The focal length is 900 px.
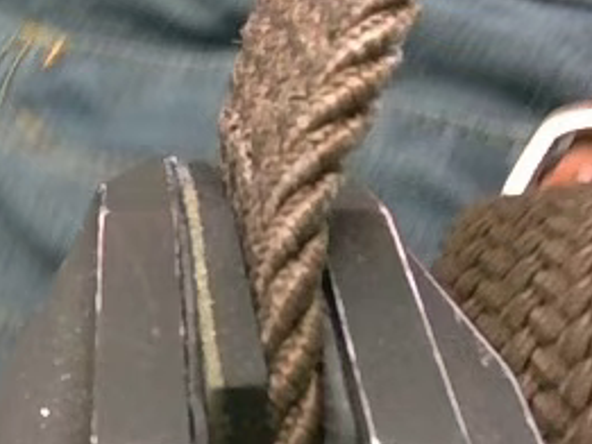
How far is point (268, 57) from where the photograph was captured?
76 mm

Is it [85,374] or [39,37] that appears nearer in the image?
[85,374]

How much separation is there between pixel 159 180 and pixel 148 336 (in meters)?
0.019

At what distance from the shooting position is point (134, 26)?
0.786ft

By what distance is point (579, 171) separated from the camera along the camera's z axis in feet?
0.558

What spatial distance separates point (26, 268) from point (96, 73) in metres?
0.062

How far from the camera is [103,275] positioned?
0.219ft

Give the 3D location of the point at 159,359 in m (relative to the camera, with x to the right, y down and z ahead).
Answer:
(-0.009, 0.009, 0.061)

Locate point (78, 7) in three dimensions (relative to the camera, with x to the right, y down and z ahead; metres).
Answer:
(-0.061, -0.060, 0.244)

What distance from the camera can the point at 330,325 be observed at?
0.066m

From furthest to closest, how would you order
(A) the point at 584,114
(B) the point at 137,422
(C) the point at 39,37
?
(C) the point at 39,37 > (A) the point at 584,114 > (B) the point at 137,422

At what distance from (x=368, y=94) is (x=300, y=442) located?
26 millimetres

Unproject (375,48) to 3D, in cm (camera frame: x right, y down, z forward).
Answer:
(0.6, -1.3, 6.8)

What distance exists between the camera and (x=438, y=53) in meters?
0.219

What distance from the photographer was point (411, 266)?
7.1cm

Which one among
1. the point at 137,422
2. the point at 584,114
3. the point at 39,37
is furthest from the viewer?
the point at 39,37

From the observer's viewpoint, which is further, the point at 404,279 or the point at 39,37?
the point at 39,37

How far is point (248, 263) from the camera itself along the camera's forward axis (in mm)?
69

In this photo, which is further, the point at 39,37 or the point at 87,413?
the point at 39,37

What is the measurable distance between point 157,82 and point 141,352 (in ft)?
0.562

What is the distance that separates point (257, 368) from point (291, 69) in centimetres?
2.5

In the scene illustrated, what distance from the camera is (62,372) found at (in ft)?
0.199
